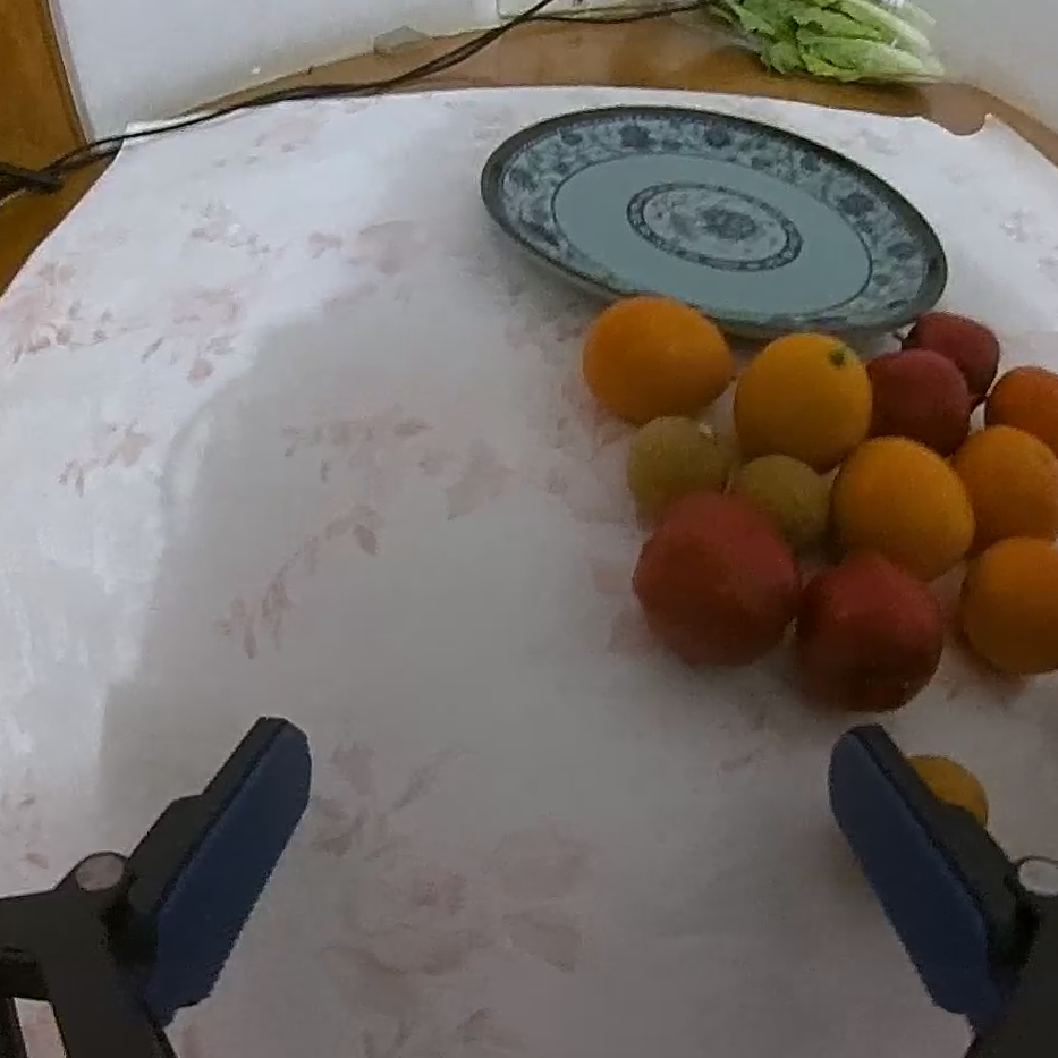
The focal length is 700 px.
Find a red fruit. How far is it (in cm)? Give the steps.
Pixel: (716, 576)
Endpoints: (648, 539), (787, 625)
Apparent size = √((787 - 648)² + (625 - 539)²) = 163 px
True size ≈ 3.1 cm
Distance = focal length × true size / apparent size = 700 × 3.1 / 163 = 13.3 cm
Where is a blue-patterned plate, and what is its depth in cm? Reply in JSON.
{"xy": [753, 223], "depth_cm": 24.5}
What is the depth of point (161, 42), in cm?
31.3
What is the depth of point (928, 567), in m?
0.141
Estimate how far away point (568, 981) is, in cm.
10.5
